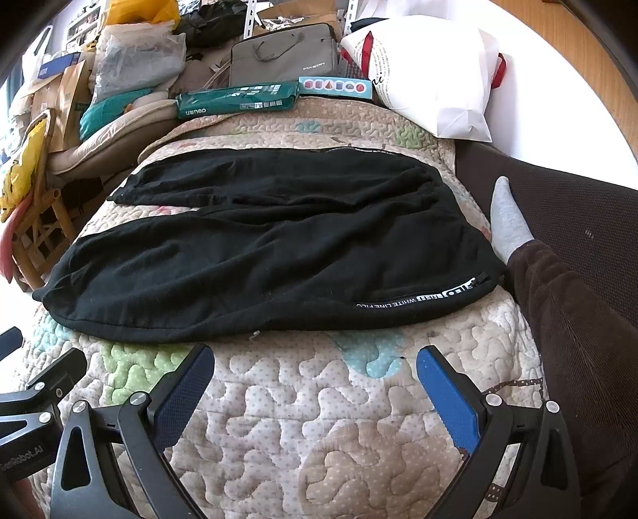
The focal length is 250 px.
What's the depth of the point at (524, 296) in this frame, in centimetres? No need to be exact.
20 cm.

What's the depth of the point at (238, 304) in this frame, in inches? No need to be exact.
7 in.

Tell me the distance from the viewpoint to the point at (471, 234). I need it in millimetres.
255 mm.

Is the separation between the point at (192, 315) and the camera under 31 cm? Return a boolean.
True

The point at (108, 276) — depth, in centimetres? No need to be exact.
18 cm.

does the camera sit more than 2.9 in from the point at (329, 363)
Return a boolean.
True

